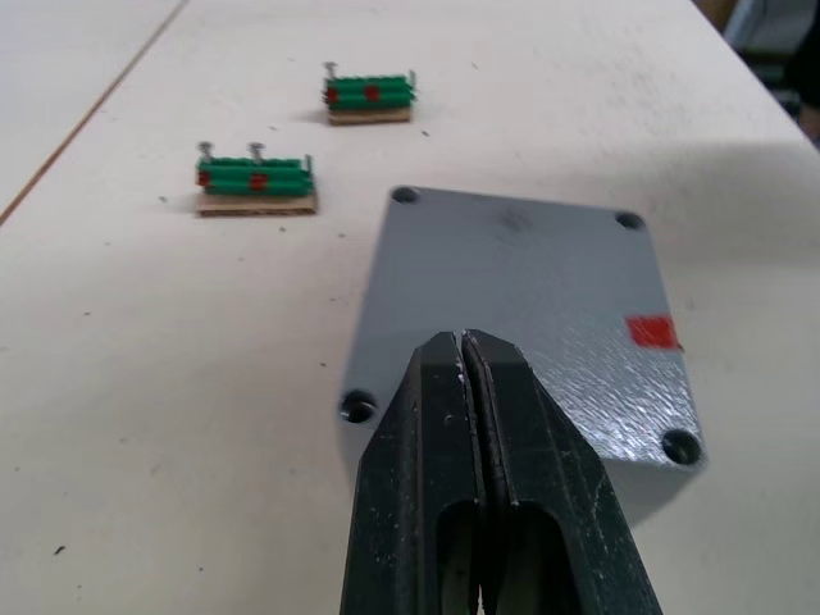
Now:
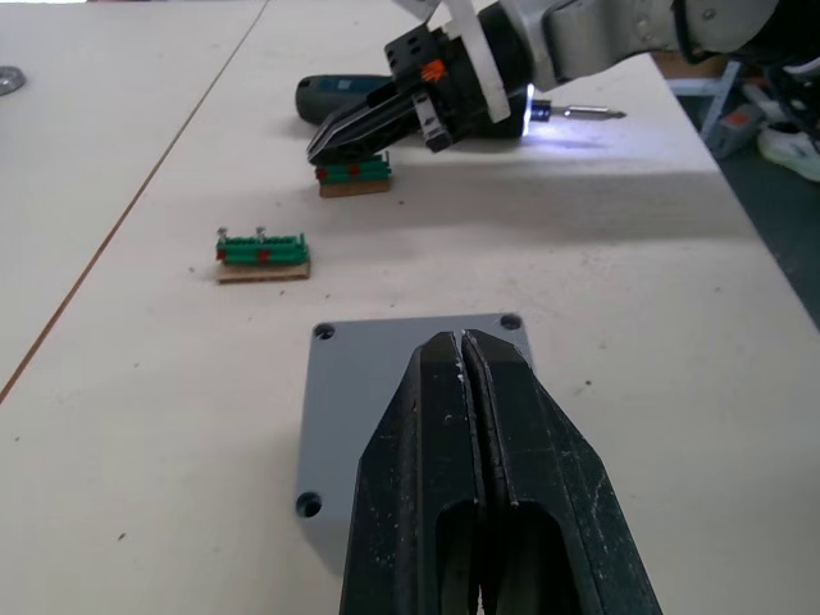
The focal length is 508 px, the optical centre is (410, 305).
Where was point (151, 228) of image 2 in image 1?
[111, 149]
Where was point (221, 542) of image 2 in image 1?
[203, 560]
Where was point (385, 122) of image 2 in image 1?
moved
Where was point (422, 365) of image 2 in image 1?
on the gripper
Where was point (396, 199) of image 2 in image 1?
[420, 130]
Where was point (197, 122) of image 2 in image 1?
[172, 36]
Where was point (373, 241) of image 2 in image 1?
[396, 174]
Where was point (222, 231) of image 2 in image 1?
[205, 146]
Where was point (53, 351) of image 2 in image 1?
out of view
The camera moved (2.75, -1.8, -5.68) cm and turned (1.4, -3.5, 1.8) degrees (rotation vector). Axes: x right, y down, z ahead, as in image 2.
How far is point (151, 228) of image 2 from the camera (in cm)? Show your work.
Match in image 1: (111, 149)
Lens distortion: small
Corrected for the turn = (111, 149) rotated by (-1.4, 3.5, -1.8) degrees = (149, 176)
Shift in y = 176 − 228 = -52 px
Pixels from centre = 176 − 305 = -129 px
Depth = (focal length × move down − pixels from centre × move ahead) / shift = (508 × (-1.8) − (-129) × (-5.68)) / (-52) = (-914.4 − 732.72) / (-52) = -1647.12 / (-52) = 31.7 cm
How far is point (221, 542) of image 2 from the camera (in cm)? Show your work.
Match in image 1: (203, 560)
Lens distortion: small
Corrected for the turn = (203, 560) rotated by (-1.4, 3.5, -1.8) degrees = (244, 576)
Shift in y = 576 − 542 = 34 px
Pixels from centre = 576 − 305 = 271 px
Depth = (focal length × move down − pixels from centre × move ahead) / shift = (508 × (-1.8) − 271 × (-5.68)) / 34 = (-914.4 − (-1539.28)) / 34 = 624.88 / 34 = 18.4 cm
